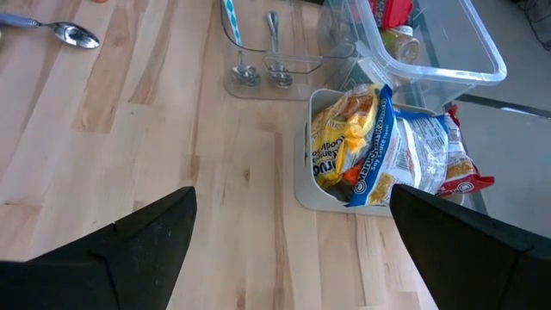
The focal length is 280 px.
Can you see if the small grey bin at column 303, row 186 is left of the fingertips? no
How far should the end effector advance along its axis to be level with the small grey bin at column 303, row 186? 20.7 cm more.
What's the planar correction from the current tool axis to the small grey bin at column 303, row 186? It's 2.5 cm right and 10.0 cm down in the gripper's frame.
